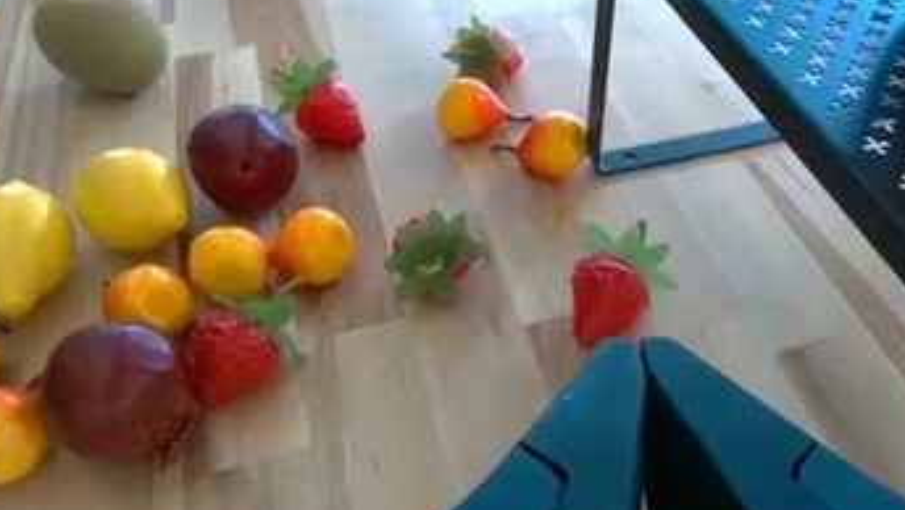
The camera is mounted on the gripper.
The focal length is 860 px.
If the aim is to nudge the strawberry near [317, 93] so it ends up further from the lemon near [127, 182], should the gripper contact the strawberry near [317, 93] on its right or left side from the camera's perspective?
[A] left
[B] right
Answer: A
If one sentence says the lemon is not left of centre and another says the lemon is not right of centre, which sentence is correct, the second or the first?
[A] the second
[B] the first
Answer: A
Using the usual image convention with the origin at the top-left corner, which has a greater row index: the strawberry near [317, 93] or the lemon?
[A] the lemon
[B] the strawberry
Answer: A
